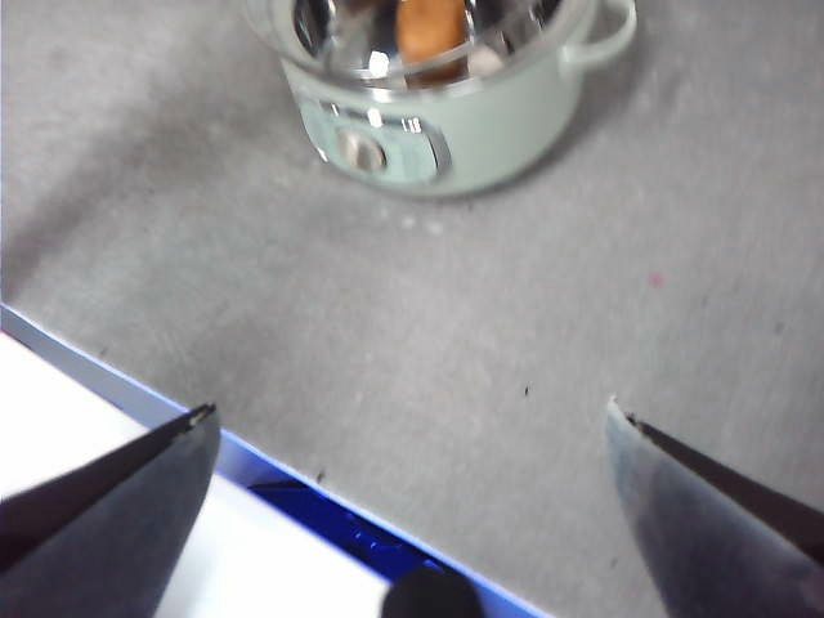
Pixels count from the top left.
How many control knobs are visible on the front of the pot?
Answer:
There is one knob visible on the front of the pot.
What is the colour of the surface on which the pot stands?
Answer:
The surface is grey.
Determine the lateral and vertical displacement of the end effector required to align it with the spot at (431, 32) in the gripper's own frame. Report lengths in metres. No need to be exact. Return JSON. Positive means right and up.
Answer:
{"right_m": 0.01, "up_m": 0.11}
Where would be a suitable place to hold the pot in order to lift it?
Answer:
By its side handles.
